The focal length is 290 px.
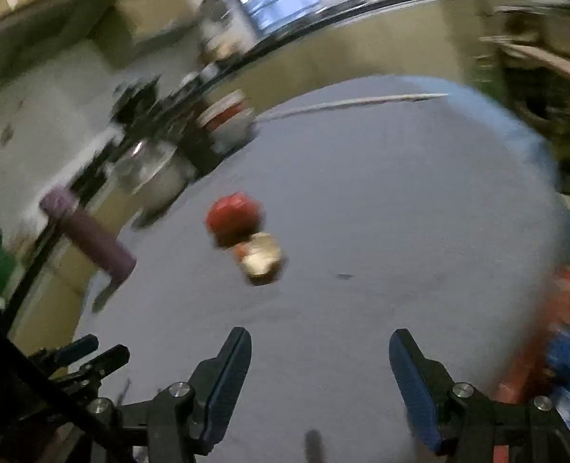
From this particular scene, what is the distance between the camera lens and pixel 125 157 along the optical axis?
0.574 m

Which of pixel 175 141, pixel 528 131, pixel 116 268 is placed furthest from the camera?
pixel 175 141

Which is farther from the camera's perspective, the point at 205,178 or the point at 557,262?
the point at 205,178

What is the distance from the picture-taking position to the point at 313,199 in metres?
0.329

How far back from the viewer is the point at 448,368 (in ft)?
0.436

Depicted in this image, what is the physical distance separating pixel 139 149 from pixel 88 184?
0.326 meters

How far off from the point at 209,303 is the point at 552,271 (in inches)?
12.16

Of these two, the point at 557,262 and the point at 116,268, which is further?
the point at 116,268

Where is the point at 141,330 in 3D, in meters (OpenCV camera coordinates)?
(-0.192, 0.124, 0.332)

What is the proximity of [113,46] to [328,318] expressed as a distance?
188.1cm

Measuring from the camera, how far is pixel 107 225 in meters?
0.759

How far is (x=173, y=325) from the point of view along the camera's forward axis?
0.988 ft

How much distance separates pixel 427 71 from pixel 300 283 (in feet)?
4.800

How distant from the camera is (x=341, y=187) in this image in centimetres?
31.7

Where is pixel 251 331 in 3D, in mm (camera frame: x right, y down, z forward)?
(-30, 84, 236)

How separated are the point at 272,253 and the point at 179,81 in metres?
2.109

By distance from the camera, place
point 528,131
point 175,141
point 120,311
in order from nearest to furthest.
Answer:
point 528,131 → point 120,311 → point 175,141

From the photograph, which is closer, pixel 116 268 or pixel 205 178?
pixel 116 268

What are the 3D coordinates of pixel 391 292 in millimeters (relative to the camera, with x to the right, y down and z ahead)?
(74, 42, 191)

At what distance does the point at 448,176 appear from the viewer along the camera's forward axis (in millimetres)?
240

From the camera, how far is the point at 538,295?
0.128m

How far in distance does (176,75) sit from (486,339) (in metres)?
2.306

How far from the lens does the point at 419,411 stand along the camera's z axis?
0.071 m
